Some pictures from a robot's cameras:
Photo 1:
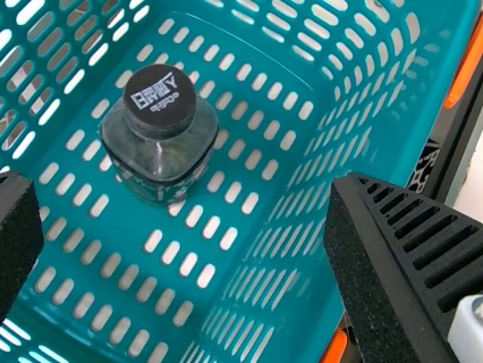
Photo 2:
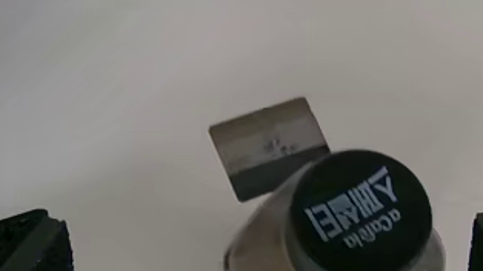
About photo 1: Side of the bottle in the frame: left.
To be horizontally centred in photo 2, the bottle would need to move left.
